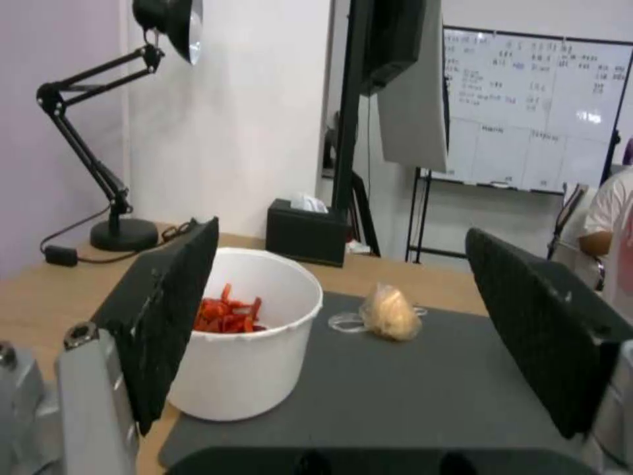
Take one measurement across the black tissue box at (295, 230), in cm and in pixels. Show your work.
Real span ≈ 19.4 cm
Endpoints: (267, 225), (345, 241)
Span in the image = √((345 − 267)² + (241 − 225)²) = 80 px
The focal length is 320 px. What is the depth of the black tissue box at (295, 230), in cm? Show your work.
Distance from the camera = focal length × real span ÷ span in the image = 320 × 19.4 ÷ 80 = 77.6 cm
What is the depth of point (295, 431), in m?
0.358
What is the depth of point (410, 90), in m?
1.824
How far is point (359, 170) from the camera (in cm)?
306.3
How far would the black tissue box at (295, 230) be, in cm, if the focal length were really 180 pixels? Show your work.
Distance from the camera = focal length × real span ÷ span in the image = 180 × 19.4 ÷ 80 = 43.6 cm
